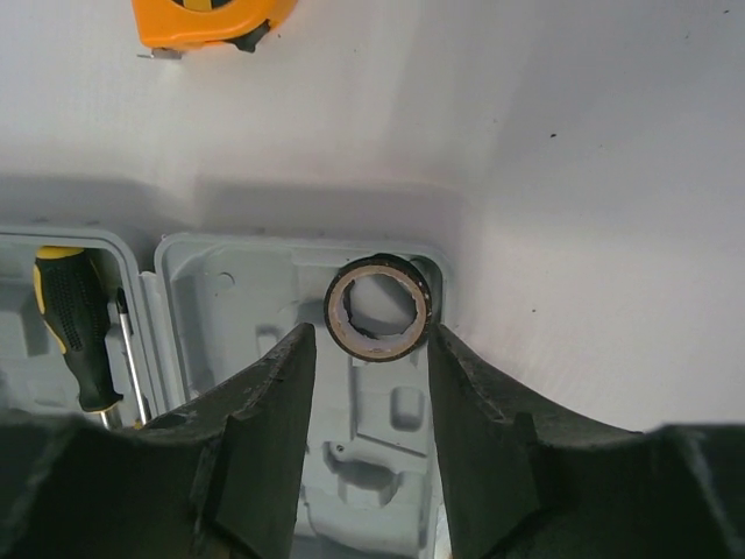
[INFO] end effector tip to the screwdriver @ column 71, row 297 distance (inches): 5
